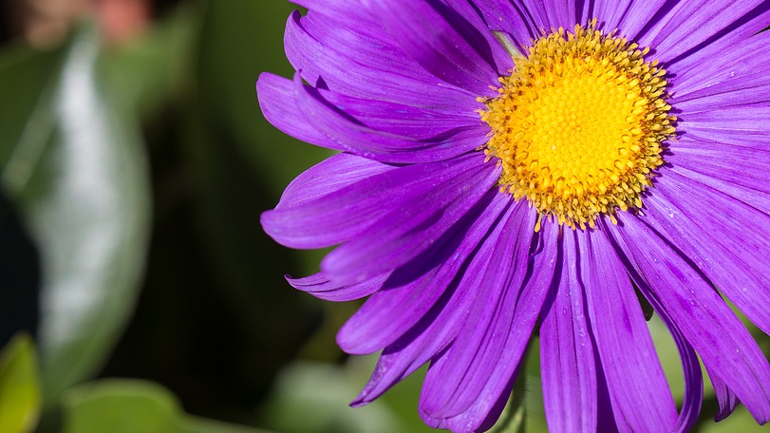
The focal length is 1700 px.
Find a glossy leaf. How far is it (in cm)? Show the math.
Location: (25, 209)
Endpoints: (22, 48), (46, 391)
Span in pixels = sqrt((46 - 22)^2 + (391 - 48)^2) = 344 px
Physical span: about 3.0 cm
Depth = focal length * physical span / span in pixels = 1700 * 3.0 / 344 = 14.8 cm
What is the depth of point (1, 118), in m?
0.149
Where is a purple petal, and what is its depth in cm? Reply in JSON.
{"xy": [569, 363], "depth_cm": 10.4}
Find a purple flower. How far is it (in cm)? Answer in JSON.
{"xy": [579, 141], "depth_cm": 11.7}
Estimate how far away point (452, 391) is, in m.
0.101
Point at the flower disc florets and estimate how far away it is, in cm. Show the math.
Location: (578, 124)
Endpoints: (549, 215), (610, 35)
Span in pixels = sqrt((610 - 549)^2 + (215 - 35)^2) = 190 px
Physical span: about 1.3 cm
Depth = focal length * physical span / span in pixels = 1700 * 1.3 / 190 = 11.6 cm
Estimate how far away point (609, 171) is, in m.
0.118
